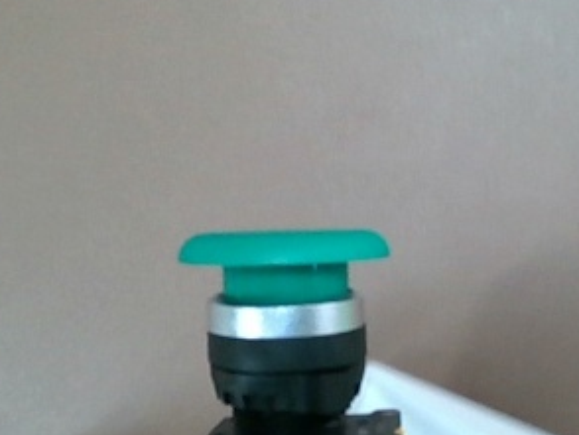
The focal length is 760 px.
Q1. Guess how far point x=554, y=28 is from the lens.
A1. 14.3 inches

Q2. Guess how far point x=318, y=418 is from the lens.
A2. 5.5 inches

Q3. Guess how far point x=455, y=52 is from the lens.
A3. 14.7 inches

